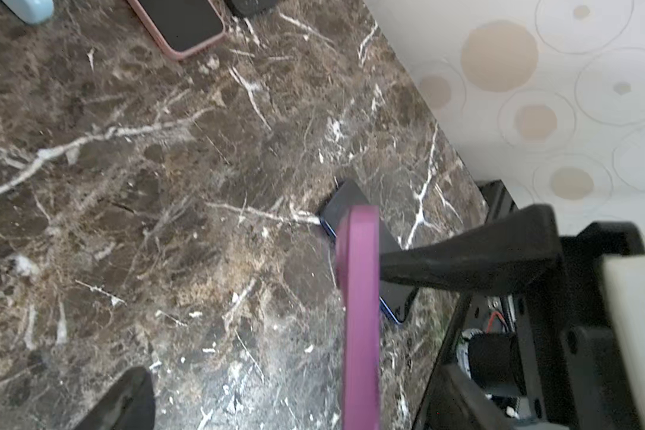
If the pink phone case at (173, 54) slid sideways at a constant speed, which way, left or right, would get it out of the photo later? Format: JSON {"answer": "right"}
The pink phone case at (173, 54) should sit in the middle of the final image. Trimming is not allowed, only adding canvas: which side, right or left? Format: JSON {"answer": "left"}
